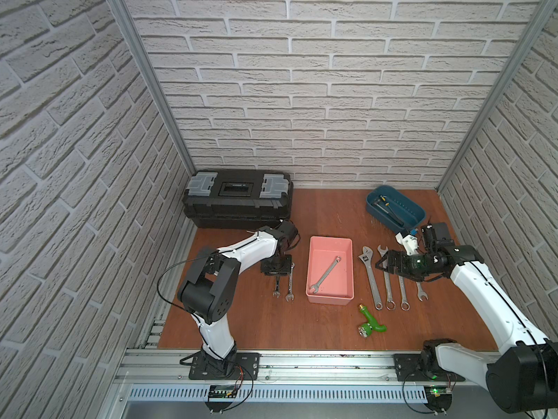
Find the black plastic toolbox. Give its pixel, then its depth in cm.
(266, 199), 96.1 cm
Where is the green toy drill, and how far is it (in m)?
(365, 330), 0.792 m
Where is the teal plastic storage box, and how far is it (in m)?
(402, 215), 1.142 m
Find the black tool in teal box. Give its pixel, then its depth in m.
(381, 201), 1.170 m
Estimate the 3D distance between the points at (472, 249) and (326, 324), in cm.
49.9
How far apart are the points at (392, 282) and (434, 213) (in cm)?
42.3
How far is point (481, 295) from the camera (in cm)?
48.8
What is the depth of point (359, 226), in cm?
109.2
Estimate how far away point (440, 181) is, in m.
1.227
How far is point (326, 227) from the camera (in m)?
1.092
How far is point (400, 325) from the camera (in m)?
0.841
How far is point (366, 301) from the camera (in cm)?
88.9
